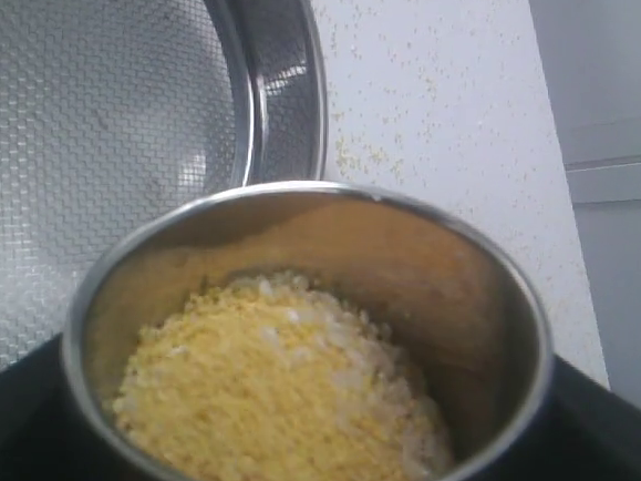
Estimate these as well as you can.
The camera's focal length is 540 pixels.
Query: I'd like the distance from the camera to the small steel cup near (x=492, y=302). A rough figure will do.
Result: 101 mm.
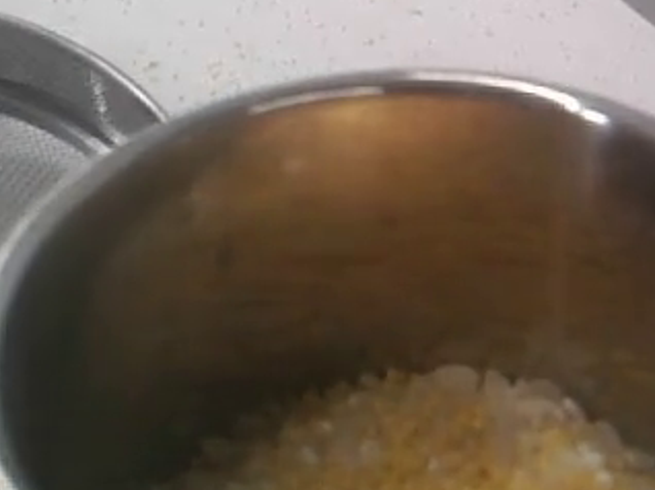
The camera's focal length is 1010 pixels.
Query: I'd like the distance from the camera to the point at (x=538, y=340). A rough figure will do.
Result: 124 mm.
